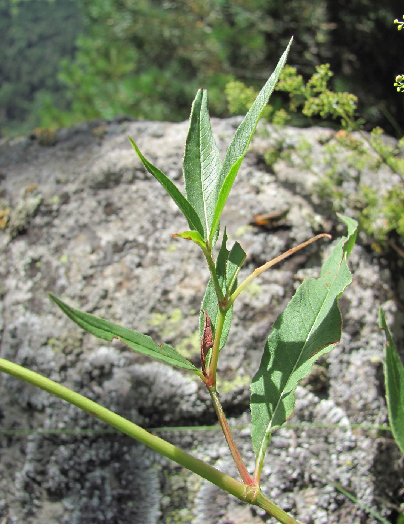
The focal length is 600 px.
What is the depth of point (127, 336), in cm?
15.3
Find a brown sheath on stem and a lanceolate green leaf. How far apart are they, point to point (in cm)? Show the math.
Brown sheath on stem: pixel (206, 341), depth ≈ 16.3 cm
Lanceolate green leaf: pixel (299, 344), depth ≈ 17.9 cm
Offset in the image plane ≈ 2.8 cm
Depth offset = 17.9 - 16.3 = 1.6 cm
Straight-line distance = √(offset in the image plane² + depth offset²) = √(2.8² + 1.6²) = 3.2 cm
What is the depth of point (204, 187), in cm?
17.3
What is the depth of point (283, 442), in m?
0.238
